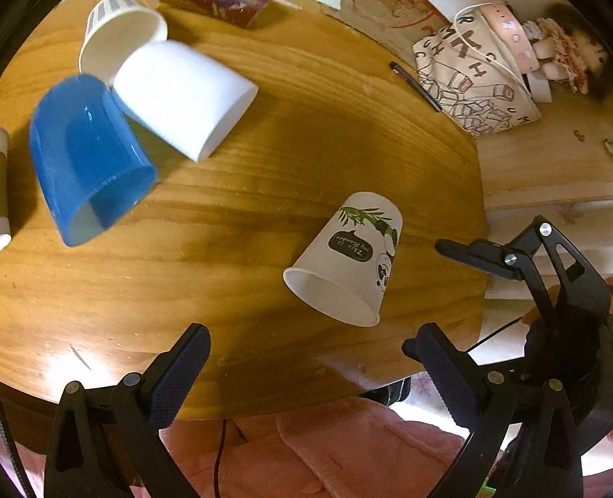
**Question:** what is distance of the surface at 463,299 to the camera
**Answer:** 0.329 m.

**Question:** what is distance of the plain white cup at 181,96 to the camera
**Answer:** 0.107 m.

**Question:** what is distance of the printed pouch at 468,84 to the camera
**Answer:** 0.246 m.

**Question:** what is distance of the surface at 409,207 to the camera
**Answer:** 0.264 m.

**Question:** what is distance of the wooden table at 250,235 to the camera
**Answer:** 0.179 m.

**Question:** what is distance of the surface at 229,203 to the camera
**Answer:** 0.172 m.

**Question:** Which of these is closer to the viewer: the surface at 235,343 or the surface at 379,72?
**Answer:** The surface at 235,343.

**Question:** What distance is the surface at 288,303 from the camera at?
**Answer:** 0.192 m.

